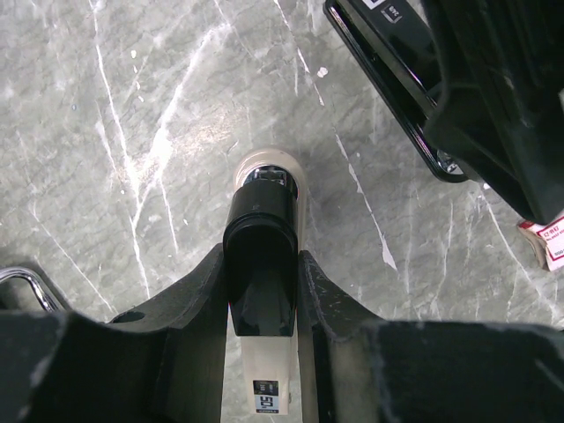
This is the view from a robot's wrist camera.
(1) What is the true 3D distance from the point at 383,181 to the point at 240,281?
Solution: The point at 383,181 and the point at 240,281 are 0.156 m apart.
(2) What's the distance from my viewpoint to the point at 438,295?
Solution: The camera sees the point at 438,295 at a depth of 0.263 m.
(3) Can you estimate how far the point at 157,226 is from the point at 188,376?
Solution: The Euclidean distance from the point at 188,376 to the point at 157,226 measures 0.203 m.
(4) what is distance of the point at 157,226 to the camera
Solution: Relative to the camera, the point at 157,226 sits at a depth of 0.255 m.
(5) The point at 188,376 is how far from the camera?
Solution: From where the picture was taken, the point at 188,376 is about 0.067 m away.
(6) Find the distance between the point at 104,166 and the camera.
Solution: Measured from the camera, the point at 104,166 is 0.246 m away.
